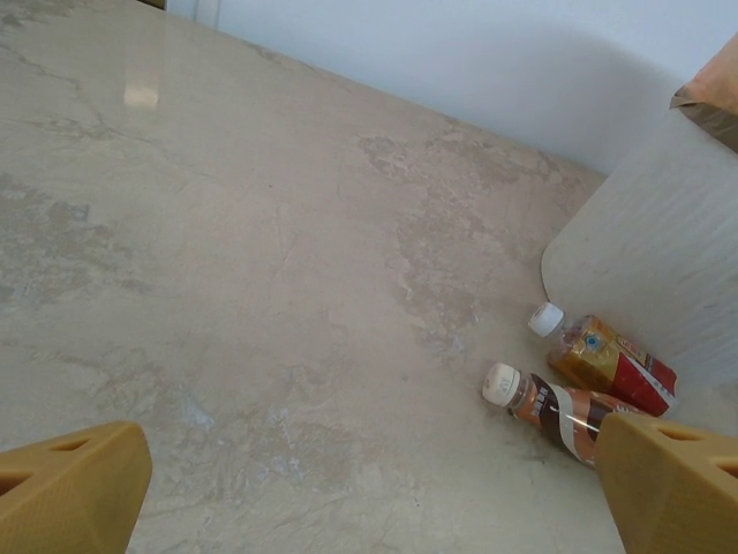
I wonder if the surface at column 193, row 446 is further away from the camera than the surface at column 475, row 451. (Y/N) N
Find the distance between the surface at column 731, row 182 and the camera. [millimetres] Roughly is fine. 324 millimeters
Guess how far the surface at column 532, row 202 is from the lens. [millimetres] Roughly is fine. 605 millimeters
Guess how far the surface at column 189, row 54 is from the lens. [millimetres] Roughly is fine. 506 millimeters
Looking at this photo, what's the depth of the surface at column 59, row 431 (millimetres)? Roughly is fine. 244 millimeters
